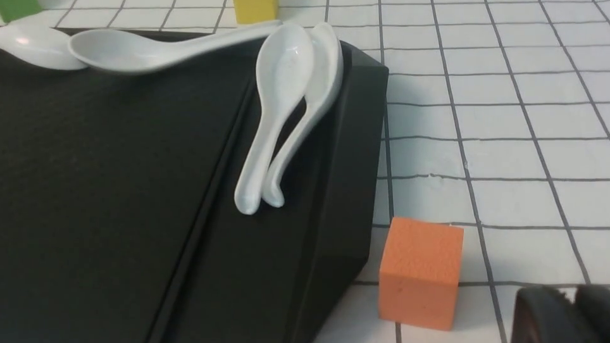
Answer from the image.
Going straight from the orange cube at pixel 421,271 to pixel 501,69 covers 21.1 cm.
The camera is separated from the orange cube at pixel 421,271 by 21.6 cm.
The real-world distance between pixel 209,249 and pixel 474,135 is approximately 16.3 cm.
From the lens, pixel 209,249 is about 27.1 cm away.
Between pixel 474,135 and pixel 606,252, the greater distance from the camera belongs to pixel 474,135.
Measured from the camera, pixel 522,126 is 33.1 cm away.
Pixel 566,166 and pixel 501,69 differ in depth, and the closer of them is pixel 566,166.
